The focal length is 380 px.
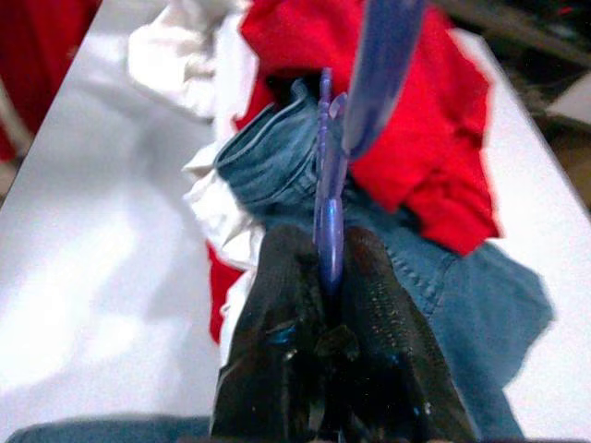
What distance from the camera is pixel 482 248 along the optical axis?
1.166ft

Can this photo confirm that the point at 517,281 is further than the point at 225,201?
Yes

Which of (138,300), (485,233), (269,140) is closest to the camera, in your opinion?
(269,140)

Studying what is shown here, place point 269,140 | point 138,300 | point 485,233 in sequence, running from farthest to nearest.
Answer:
point 485,233, point 138,300, point 269,140

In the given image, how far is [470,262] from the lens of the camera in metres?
0.332

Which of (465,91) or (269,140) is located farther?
(465,91)

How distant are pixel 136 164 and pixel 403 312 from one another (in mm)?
315

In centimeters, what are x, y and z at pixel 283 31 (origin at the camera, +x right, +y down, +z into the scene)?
(-0.7, -12.3, 24.3)

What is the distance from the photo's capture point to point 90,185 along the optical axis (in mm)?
302

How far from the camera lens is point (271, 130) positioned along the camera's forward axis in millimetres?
209

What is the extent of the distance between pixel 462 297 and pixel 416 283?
0.046 metres

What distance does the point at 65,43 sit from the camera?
385 mm

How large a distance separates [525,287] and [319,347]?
0.372m

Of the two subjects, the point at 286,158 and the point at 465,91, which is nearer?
the point at 286,158

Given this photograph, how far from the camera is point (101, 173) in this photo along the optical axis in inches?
12.28

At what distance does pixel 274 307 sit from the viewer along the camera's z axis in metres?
0.063

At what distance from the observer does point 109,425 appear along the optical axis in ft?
0.702

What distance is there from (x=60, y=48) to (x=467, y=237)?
43.5cm

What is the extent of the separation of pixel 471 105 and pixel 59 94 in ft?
1.262

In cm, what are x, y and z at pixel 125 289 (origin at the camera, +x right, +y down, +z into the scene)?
(-12.0, 5.1, 26.3)

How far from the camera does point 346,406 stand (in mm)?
62

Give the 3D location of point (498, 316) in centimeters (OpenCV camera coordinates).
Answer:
(17.6, 8.5, 31.8)
